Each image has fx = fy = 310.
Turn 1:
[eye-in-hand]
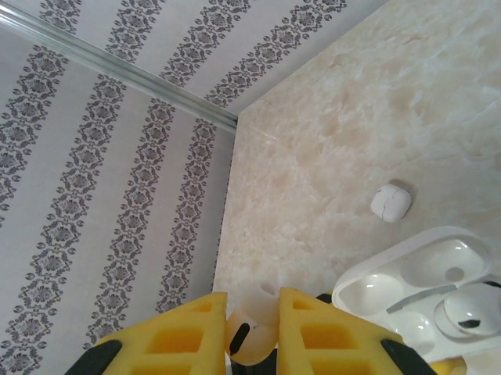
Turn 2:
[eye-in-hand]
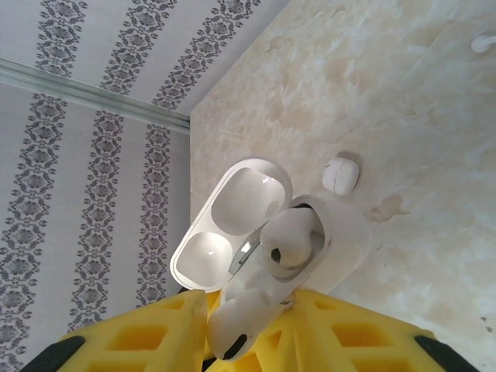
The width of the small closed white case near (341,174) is 0.042 meters.
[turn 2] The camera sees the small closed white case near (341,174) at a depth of 0.378 meters.
